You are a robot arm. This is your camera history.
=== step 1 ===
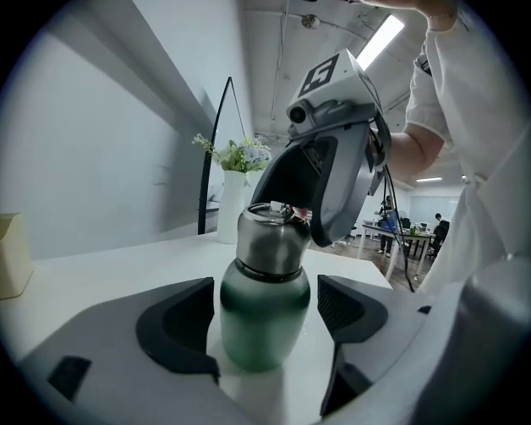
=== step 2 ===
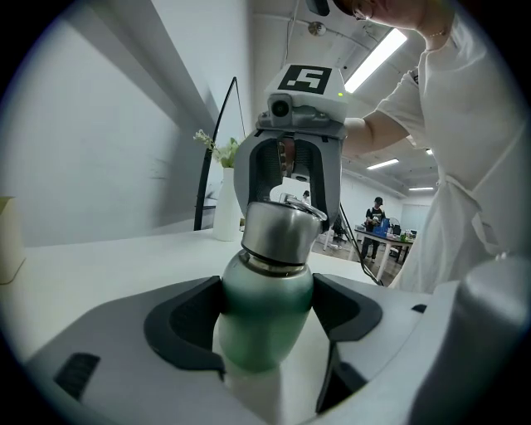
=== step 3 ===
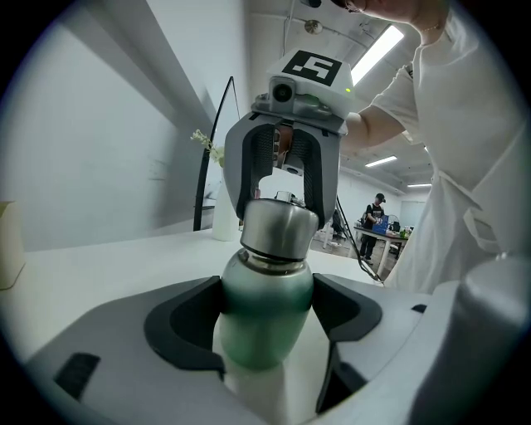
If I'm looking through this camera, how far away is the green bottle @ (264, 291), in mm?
76
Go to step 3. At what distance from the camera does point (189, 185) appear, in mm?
988
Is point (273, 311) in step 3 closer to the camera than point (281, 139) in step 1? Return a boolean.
True
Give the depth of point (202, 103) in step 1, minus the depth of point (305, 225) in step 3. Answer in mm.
567
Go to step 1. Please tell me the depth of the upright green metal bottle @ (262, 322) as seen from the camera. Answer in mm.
77
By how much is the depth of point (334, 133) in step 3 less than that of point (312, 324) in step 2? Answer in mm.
25
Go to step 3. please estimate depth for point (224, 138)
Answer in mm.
822
